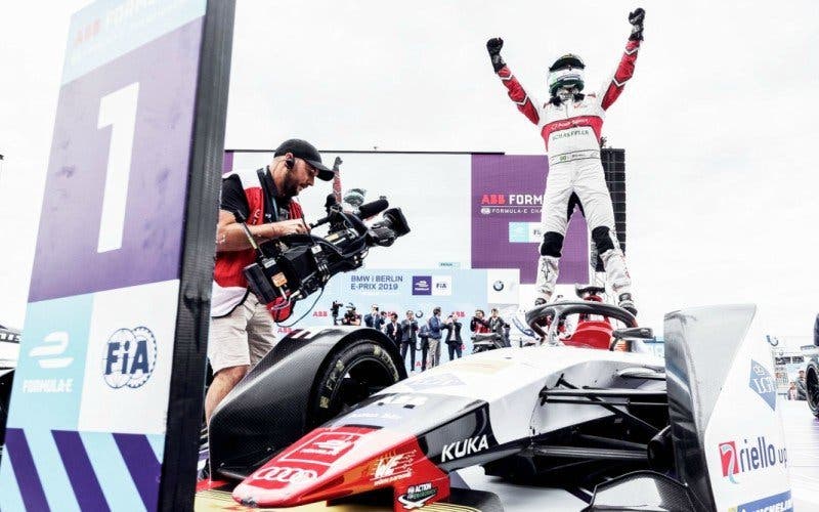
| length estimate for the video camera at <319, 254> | 2.3 feet |
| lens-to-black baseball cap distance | 12.3 feet |
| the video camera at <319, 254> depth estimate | 11.7 feet |
